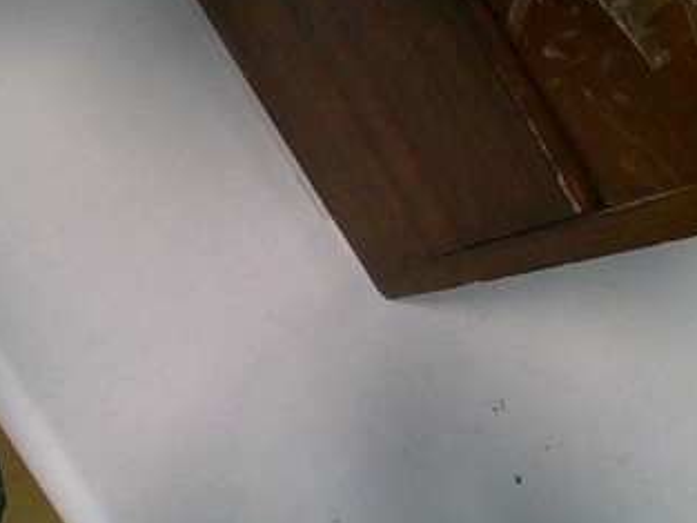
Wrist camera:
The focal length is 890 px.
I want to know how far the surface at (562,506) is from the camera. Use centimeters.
34.6 cm.
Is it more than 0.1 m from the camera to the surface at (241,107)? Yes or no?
Yes.
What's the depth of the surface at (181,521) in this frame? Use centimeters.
27.2 cm.
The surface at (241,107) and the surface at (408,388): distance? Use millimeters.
115 mm.
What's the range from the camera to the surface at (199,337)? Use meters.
0.284 m.
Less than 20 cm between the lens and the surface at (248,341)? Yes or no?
No.
